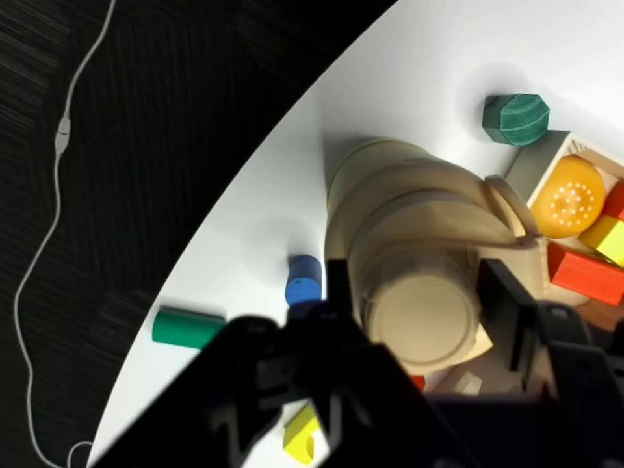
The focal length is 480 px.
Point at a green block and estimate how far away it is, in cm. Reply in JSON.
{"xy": [517, 119], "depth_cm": 36.2}
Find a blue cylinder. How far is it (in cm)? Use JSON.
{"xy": [303, 279], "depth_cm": 37.4}
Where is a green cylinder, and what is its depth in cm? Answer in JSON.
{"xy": [186, 327], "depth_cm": 42.2}
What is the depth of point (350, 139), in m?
0.405
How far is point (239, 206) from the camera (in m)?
0.419
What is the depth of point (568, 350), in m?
0.102
